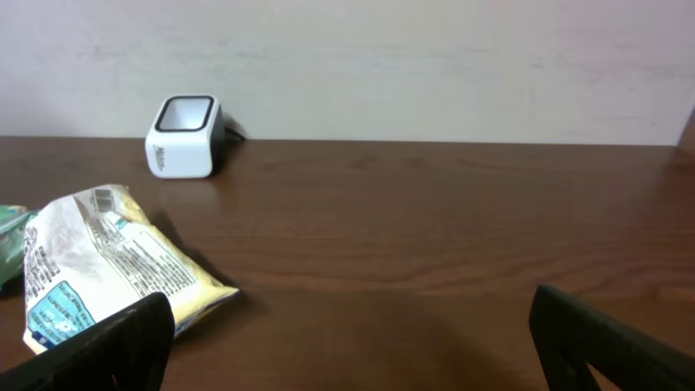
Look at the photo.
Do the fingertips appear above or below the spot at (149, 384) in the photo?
above
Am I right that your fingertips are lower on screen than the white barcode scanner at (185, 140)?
yes
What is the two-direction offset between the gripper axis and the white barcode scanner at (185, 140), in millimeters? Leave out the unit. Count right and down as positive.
-214, 58
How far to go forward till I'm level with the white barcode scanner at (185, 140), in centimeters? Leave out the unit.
38.1
